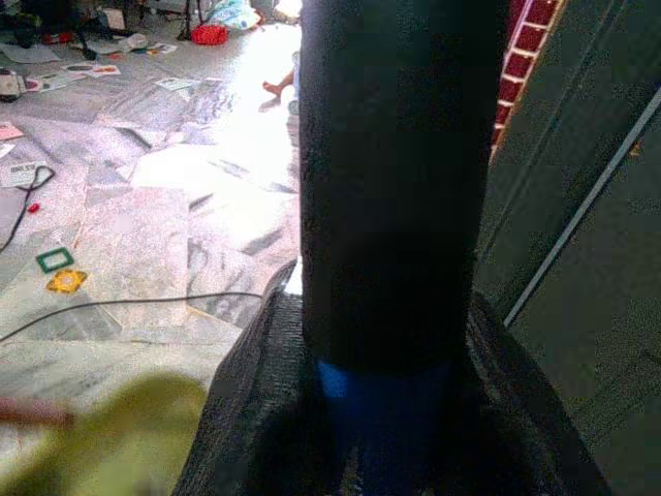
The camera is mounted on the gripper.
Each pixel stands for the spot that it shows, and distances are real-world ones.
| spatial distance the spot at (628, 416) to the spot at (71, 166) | 61.8 inches |
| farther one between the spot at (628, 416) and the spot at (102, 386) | the spot at (102, 386) |
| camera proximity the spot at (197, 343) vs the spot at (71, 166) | the spot at (197, 343) |
